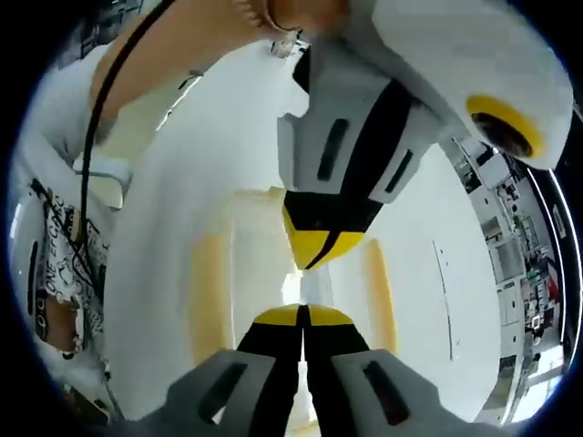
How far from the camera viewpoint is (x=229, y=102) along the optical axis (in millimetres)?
318

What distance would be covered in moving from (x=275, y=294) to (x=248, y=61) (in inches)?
27.24

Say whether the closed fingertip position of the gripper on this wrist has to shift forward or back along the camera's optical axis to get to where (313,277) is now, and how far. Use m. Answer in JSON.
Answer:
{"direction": "forward", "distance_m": 0.099}

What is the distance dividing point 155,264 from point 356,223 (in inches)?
7.98

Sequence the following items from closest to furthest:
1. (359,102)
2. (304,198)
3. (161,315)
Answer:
(359,102) → (304,198) → (161,315)

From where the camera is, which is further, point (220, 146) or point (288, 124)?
point (220, 146)

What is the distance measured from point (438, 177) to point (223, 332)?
2.520ft

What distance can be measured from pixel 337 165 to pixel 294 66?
2.462ft

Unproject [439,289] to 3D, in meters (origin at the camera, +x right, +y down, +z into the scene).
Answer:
(0.289, 0.144, 0.310)

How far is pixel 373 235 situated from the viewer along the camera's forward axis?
0.297 metres

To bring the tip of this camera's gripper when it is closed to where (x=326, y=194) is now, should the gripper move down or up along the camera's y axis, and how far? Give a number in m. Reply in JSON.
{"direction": "up", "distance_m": 0.068}

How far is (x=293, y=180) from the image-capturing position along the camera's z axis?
0.079 m

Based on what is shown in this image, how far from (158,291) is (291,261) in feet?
0.519

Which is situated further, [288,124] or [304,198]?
[304,198]

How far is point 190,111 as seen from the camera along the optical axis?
0.271 metres

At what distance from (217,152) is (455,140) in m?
2.878

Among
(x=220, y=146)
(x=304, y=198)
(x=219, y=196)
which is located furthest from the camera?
(x=220, y=146)

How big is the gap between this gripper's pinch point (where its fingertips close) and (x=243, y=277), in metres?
0.101

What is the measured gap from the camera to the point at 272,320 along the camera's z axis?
0.286ft

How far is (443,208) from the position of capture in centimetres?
47.4

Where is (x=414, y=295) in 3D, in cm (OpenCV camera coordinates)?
(19.5, 12.9, 27.6)

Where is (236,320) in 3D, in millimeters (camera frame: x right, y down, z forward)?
(-68, 103, 172)

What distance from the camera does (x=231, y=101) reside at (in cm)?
32.2

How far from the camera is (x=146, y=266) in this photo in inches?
6.06

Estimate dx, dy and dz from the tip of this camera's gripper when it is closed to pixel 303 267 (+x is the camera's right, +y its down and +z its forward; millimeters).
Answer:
(-10, -24, 3)

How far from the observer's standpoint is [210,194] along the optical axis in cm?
22.3

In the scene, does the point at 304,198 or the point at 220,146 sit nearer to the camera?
the point at 304,198
